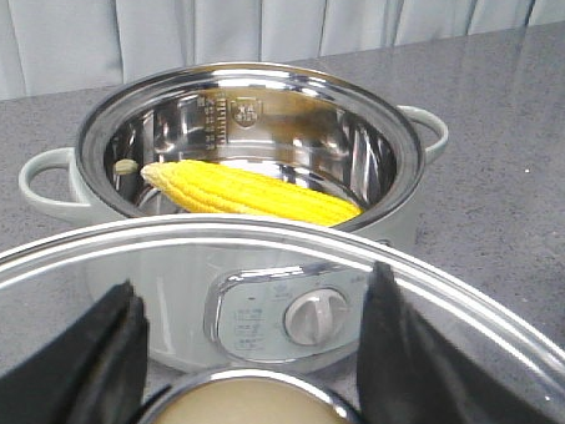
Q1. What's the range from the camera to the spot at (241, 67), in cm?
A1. 51.1 centimetres

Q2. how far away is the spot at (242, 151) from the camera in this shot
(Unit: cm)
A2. 53.0 centimetres

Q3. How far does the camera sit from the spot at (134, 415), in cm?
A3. 10.1 centimetres

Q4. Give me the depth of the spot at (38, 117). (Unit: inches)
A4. 26.9 inches

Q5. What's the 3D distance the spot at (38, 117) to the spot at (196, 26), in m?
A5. 0.225 metres

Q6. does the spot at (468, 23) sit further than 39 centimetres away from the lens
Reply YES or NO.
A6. YES

